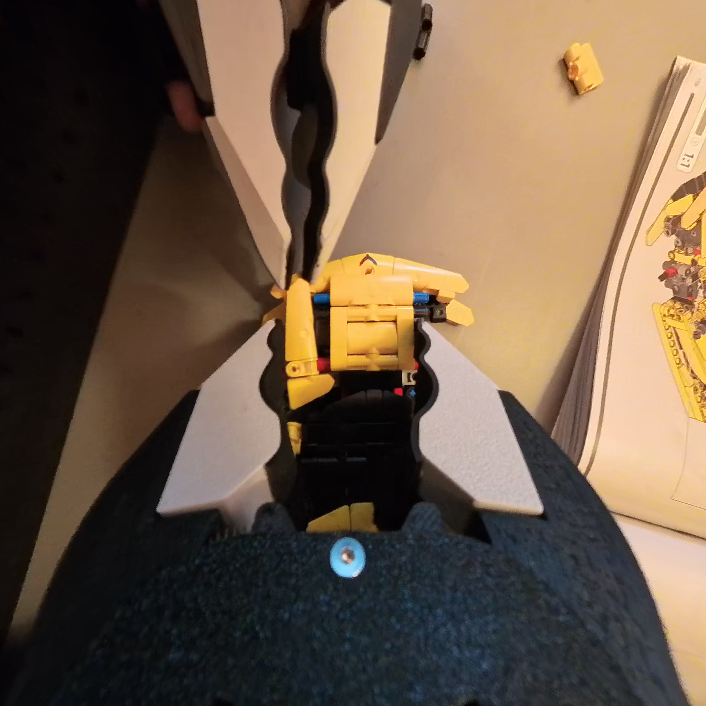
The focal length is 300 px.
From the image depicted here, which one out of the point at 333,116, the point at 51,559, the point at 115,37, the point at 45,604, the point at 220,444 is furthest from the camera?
the point at 51,559

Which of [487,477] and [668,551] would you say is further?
[668,551]

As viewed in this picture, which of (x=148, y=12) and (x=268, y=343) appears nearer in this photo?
(x=268, y=343)

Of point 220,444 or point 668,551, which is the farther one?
point 668,551

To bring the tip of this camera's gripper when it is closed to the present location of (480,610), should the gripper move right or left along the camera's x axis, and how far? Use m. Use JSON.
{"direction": "right", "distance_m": 0.020}

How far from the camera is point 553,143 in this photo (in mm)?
177

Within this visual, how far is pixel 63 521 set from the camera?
0.186 metres

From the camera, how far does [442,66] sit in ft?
0.573

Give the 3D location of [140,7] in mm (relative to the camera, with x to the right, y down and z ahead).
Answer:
(-113, -184, 157)

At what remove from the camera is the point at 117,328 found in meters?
0.182

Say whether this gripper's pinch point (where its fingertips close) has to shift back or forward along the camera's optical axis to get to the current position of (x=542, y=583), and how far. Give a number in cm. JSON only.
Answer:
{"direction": "back", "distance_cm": 10.6}

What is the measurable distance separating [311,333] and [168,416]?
73 millimetres

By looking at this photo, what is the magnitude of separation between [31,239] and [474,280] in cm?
24.9

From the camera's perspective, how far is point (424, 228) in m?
0.180

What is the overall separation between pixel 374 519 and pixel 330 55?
0.170 metres

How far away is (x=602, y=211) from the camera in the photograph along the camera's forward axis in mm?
179

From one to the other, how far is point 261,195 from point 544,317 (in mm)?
172

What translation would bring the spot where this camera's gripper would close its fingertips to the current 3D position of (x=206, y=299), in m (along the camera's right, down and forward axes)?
(-0.089, -0.017, 0.029)

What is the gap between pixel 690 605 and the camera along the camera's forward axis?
0.155m

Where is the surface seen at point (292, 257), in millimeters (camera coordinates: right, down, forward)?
(-26, -41, 128)

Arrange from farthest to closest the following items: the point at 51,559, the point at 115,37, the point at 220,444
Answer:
the point at 51,559, the point at 115,37, the point at 220,444

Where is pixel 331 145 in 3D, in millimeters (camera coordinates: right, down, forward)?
(-8, -79, 114)

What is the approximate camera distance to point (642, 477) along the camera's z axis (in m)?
0.159

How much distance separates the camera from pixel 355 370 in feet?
0.481

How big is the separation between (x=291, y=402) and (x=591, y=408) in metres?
0.162

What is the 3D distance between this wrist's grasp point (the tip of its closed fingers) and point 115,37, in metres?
0.197

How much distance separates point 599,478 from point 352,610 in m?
0.180
